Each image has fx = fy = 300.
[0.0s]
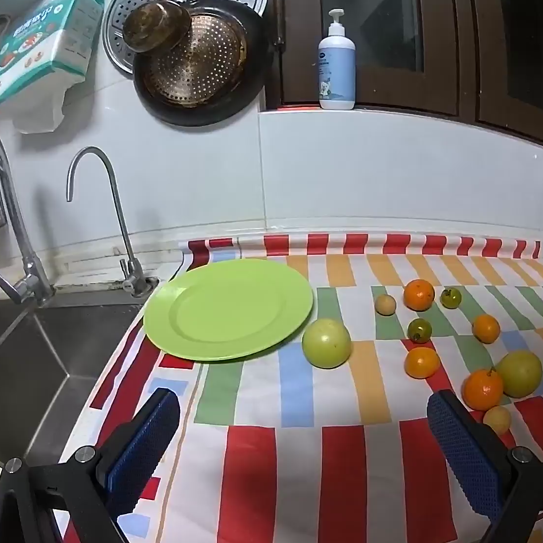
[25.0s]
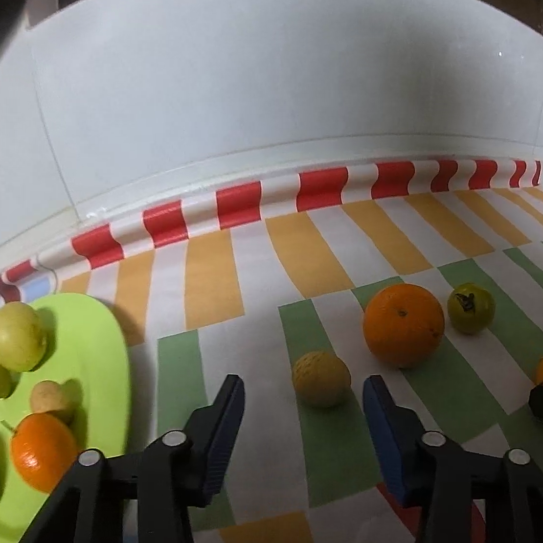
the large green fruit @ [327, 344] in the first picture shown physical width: 4.8cm.
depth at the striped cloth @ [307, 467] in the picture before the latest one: 21.0cm.
